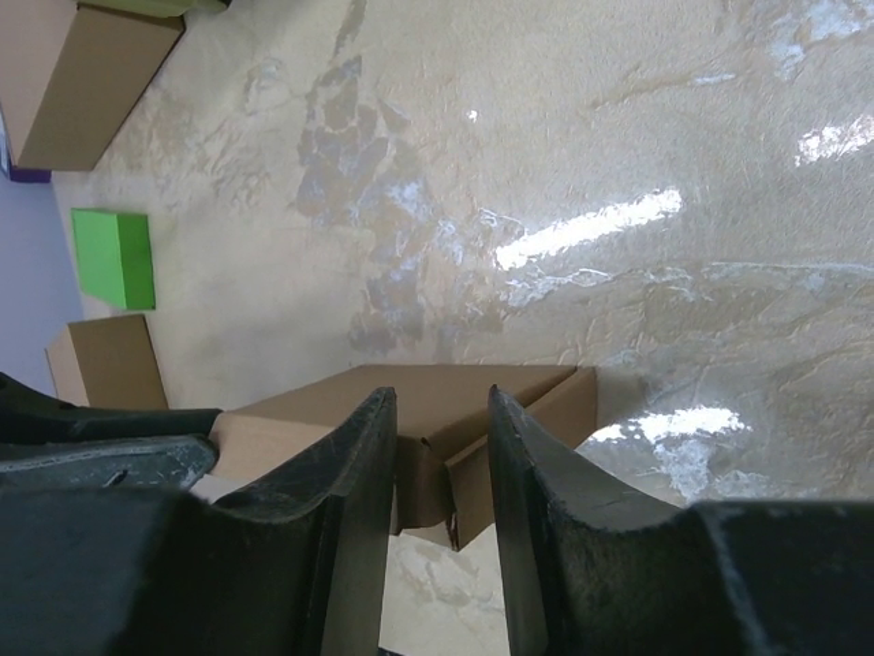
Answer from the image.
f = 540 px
How far is the box at (464, 390) from where the fingertips are? 37 millimetres
